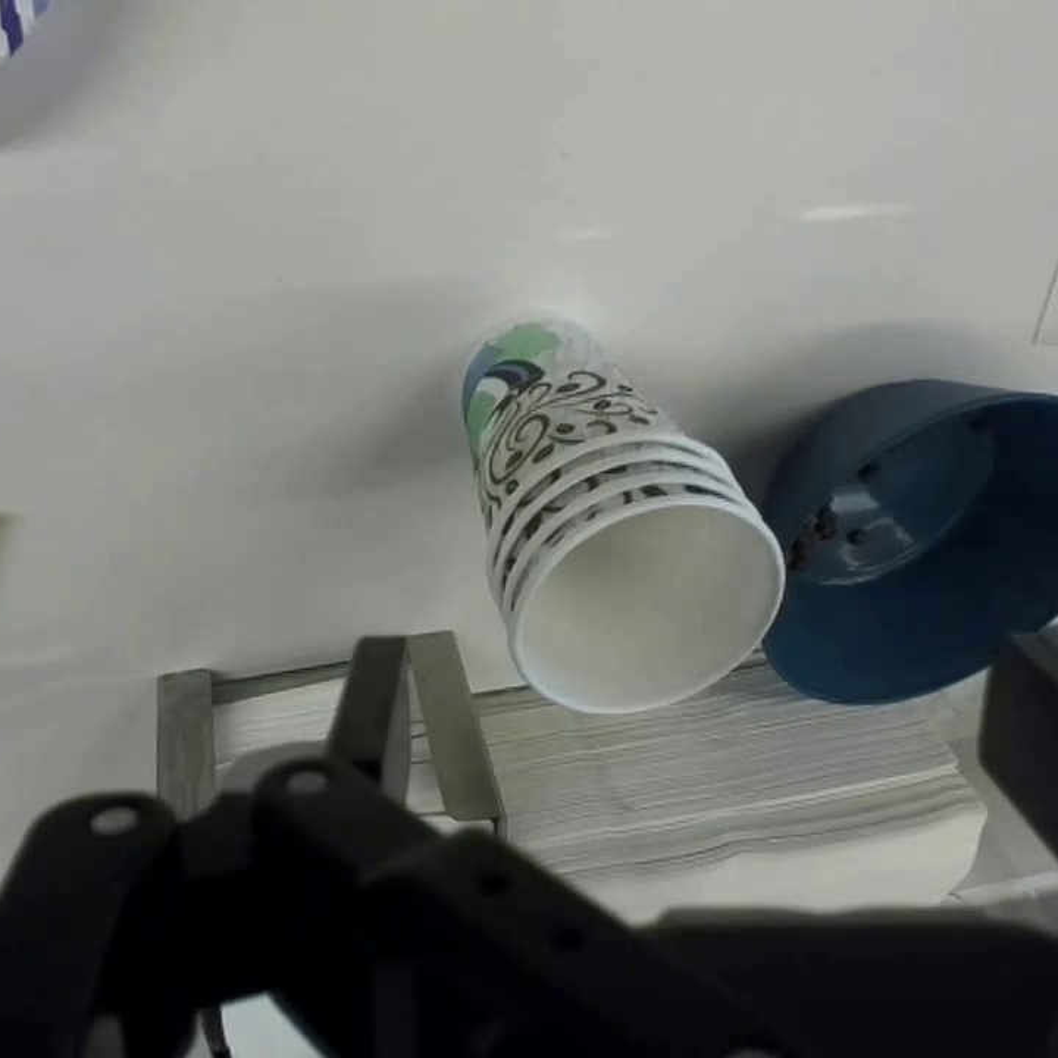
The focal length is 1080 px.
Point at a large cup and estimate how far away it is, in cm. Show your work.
Location: (634, 556)
Endpoints: (549, 320), (679, 698)
Size in the image = √((679 − 549)² + (698 − 320)²) = 400 px
True size ≈ 15.1 cm
Distance = focal length × true size / size in the image = 1080 × 15.1 / 400 = 40.8 cm
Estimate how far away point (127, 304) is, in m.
0.386
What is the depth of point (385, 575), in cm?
49.7
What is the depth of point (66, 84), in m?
0.337
